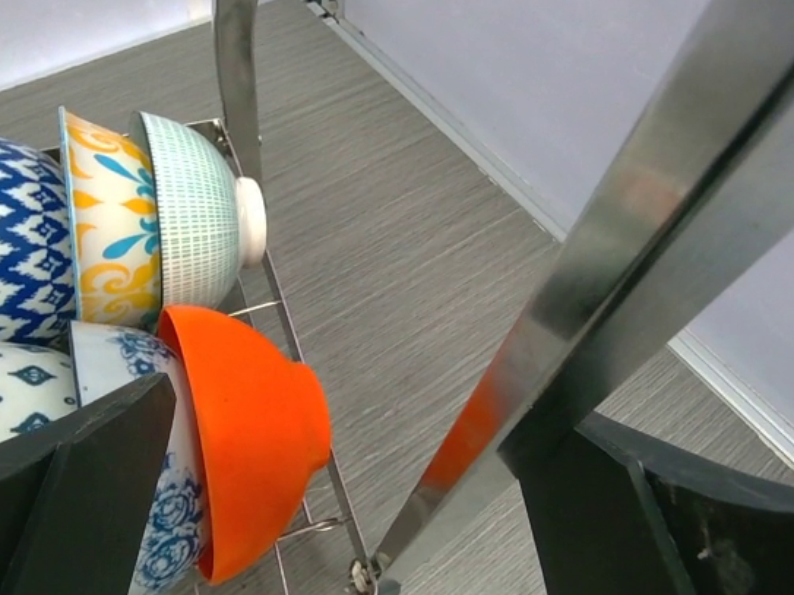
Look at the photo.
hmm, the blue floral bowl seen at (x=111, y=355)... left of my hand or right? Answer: left
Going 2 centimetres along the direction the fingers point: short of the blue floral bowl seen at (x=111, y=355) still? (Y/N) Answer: Y
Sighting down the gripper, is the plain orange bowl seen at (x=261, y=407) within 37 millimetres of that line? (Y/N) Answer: N
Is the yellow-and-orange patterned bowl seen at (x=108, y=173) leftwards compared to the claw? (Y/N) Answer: Y
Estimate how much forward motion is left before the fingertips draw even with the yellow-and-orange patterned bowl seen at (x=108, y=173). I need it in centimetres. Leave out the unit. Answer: 12.3
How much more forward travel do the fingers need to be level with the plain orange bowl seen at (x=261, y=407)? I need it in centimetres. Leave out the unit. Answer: 2.6
